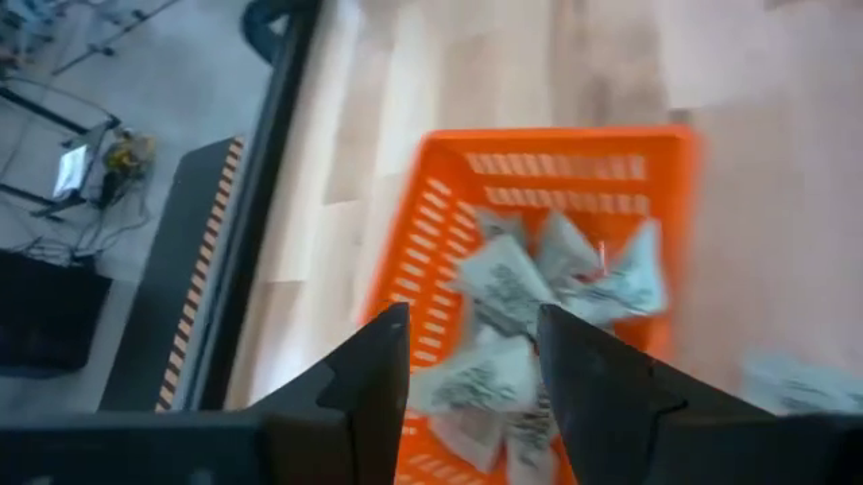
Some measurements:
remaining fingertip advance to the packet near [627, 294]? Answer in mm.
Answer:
34 millimeters
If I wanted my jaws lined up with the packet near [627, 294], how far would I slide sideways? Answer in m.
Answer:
Right 0.053 meters
